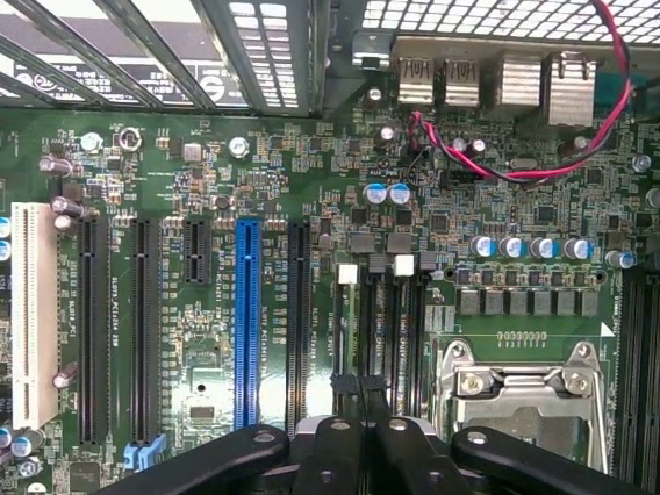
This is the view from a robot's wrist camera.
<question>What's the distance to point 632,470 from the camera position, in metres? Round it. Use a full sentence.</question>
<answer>Point 632,470 has a depth from the camera of 0.20 m.</answer>
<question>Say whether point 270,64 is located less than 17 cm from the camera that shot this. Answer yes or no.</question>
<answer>yes</answer>
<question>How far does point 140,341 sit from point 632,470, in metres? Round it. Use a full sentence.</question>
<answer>Taking depth into account, point 632,470 and point 140,341 are 0.22 m apart.</answer>
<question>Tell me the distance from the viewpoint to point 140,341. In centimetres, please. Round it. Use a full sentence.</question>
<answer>The z-distance from the camera to point 140,341 is 18 cm.</answer>
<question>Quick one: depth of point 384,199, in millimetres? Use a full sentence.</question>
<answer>Measured from the camera, point 384,199 is 181 mm away.</answer>
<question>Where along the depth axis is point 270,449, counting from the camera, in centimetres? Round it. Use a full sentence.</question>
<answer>From the lens, point 270,449 is about 10 cm away.</answer>
